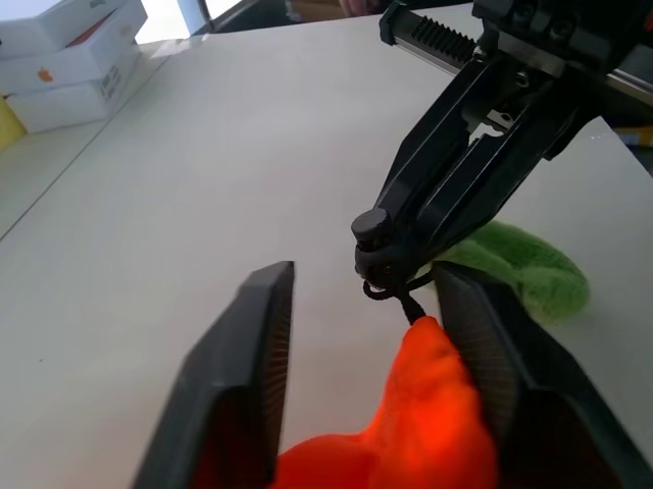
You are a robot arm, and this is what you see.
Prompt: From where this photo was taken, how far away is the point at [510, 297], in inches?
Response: 3.0 inches

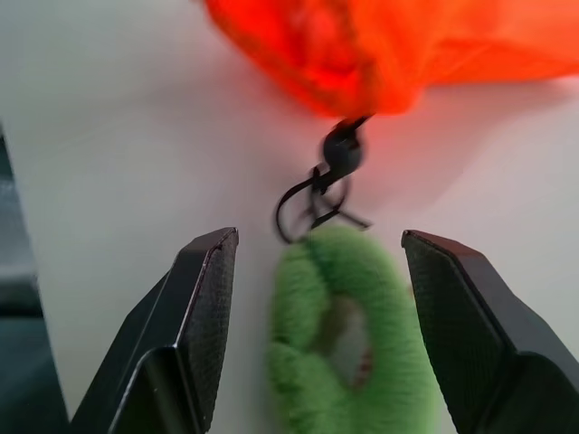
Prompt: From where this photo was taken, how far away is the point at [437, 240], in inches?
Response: 3.4 inches

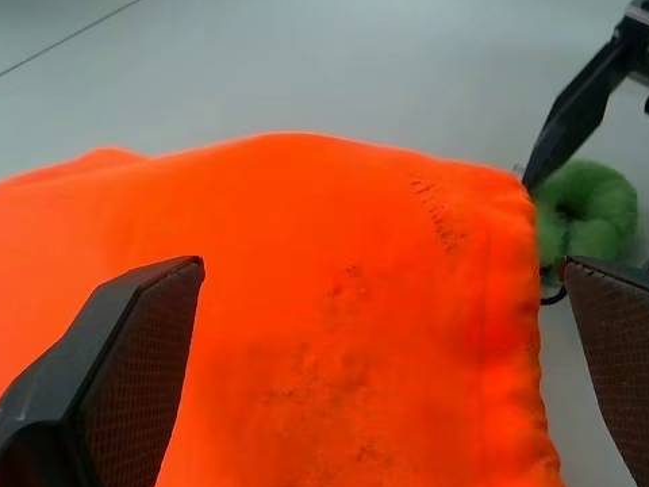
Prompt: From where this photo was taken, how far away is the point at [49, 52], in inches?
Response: 13.0 inches

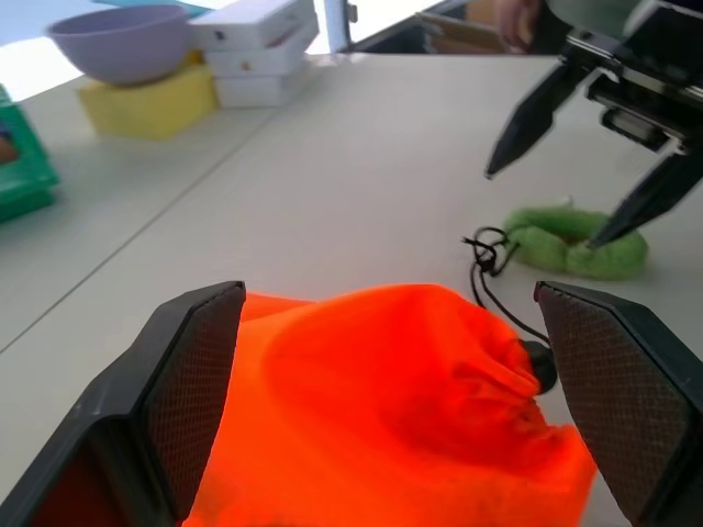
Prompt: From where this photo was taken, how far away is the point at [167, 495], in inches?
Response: 2.6 inches

